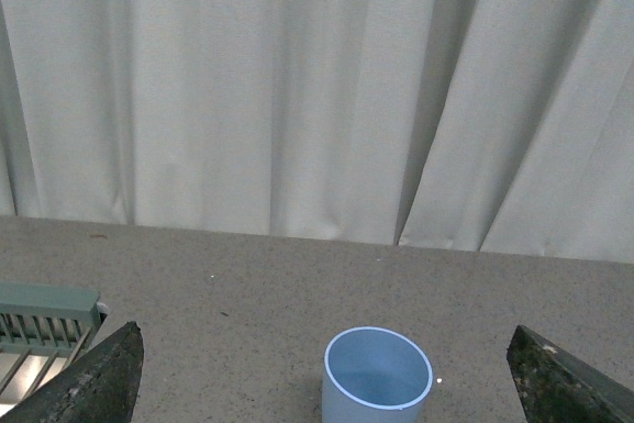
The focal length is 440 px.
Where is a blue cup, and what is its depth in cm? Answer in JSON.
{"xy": [378, 377], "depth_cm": 37.5}
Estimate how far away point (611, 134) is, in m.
0.563
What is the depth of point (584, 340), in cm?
52.2
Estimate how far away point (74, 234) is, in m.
0.635
